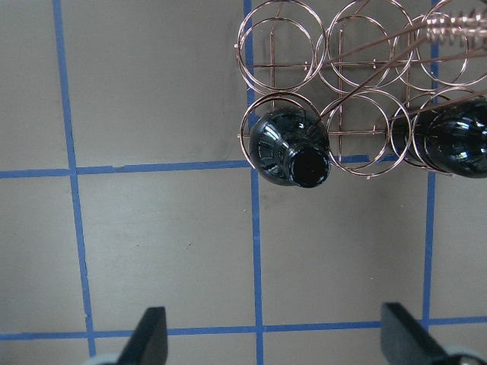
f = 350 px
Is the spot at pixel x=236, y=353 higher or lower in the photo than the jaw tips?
lower
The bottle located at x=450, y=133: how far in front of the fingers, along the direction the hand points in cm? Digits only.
15.9
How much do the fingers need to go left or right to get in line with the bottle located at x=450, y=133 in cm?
17.0 right
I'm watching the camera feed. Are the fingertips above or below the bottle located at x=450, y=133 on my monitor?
below
